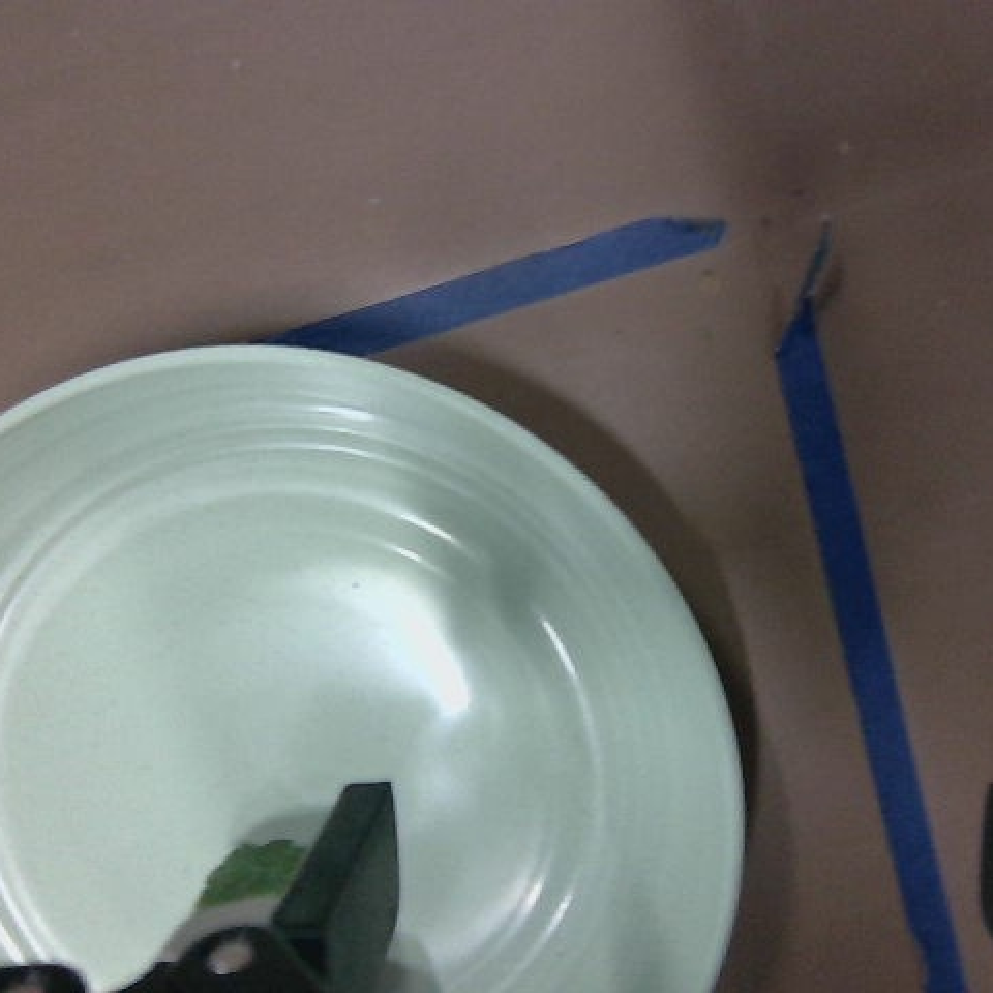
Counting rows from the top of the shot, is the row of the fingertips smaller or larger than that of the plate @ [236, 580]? Larger
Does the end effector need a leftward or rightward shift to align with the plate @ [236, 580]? Left
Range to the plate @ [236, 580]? 21.3 centimeters
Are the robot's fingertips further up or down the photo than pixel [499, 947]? Up
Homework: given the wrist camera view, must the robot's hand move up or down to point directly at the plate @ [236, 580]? Up
